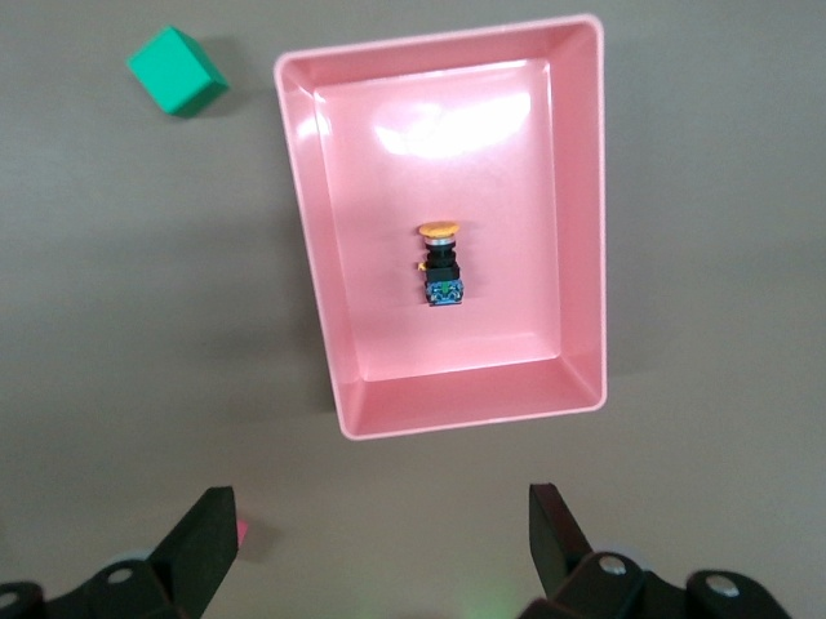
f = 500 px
The in-plane displacement between the gripper axis and the pink tray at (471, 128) amounts to 66 mm to the right and 194 mm up.
Along the camera's viewing axis, the pink tray is 464 mm out.
